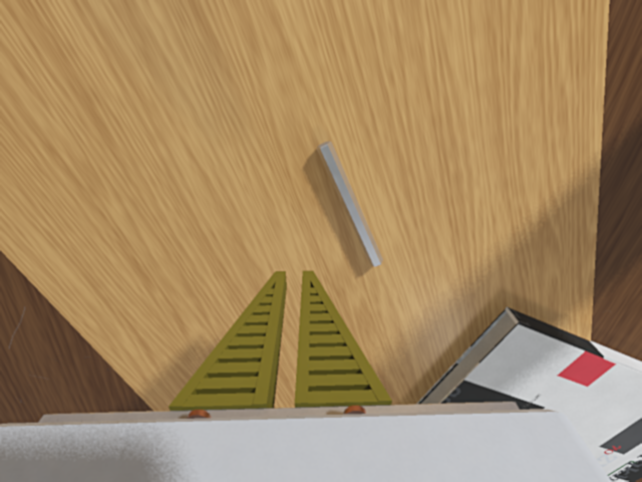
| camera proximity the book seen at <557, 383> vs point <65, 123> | point <65, 123> |
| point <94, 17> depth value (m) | 0.125 |
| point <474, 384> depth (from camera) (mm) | 207 |
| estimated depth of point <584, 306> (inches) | 7.7 |
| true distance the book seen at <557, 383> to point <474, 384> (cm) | 5.1 |
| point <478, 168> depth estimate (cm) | 15.5 |
